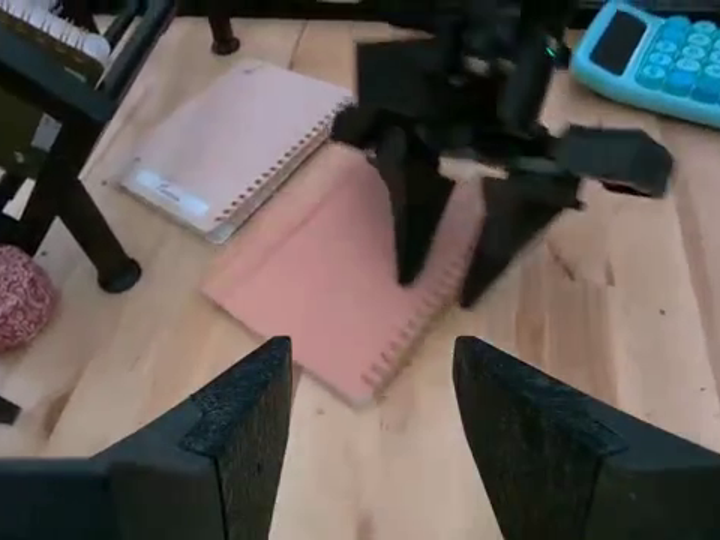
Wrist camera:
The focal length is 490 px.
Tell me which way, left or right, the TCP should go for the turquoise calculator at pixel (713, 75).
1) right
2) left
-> 1
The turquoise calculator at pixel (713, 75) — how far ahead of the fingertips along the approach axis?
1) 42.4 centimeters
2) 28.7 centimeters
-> 2
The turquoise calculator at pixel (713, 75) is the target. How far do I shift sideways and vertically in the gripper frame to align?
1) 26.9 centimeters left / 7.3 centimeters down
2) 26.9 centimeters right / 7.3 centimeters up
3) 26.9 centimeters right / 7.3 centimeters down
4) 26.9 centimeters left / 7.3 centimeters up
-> 2
